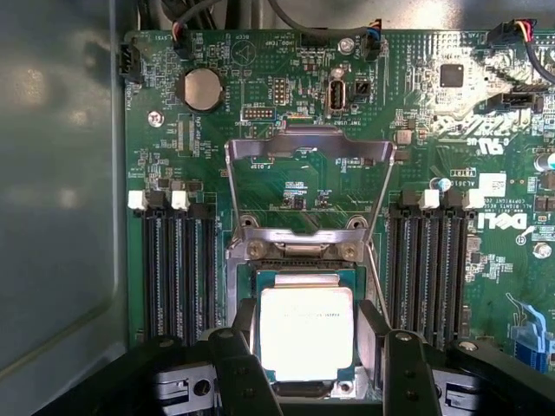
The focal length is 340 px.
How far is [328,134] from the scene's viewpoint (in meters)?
0.12

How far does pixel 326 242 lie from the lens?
0.546 ft

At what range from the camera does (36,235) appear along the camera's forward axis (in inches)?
4.58

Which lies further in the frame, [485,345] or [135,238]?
[135,238]

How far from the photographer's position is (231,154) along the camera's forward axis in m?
0.12

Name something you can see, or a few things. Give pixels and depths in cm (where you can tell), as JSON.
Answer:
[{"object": "cpu cover", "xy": [307, 146]}, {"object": "coin battery", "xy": [201, 90], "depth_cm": 16.4}]

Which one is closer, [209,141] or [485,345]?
[485,345]

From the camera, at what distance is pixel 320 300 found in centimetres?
13.9

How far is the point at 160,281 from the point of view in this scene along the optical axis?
174 mm

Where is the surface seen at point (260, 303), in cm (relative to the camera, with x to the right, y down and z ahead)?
(-0.7, 3.8, 14.3)

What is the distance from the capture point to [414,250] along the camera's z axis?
0.551ft

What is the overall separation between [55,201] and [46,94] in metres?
0.04

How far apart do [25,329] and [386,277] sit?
0.492ft

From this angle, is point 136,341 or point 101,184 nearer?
point 101,184

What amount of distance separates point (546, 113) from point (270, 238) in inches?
5.80

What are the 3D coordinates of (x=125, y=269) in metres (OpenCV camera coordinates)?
(-0.078, 0.029, 0.175)

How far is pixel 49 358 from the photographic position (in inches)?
4.89

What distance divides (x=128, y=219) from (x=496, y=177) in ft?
0.61
